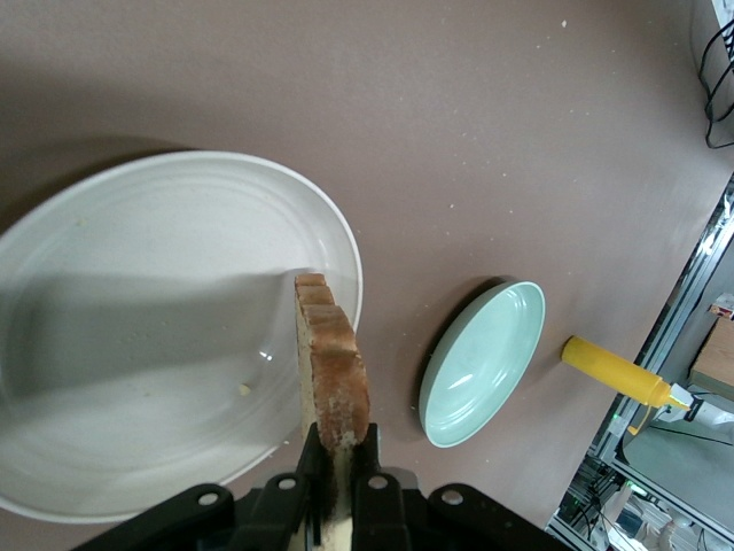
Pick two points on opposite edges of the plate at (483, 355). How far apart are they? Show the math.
Real size ≈ 19.7 cm
Edge pixels: (428, 437), (531, 283)
Size in the image = √((531 - 428)² + (437 - 283)²) = 185 px
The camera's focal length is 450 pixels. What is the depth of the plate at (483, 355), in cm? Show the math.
Depth = focal length × real size / size in the image = 450 × 19.7 / 185 = 47.9 cm
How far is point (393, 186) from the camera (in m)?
0.307
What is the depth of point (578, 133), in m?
0.458
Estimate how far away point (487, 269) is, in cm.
44.5
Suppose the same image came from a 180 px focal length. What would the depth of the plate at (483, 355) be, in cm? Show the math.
Depth = focal length × real size / size in the image = 180 × 19.7 / 185 = 19.2 cm
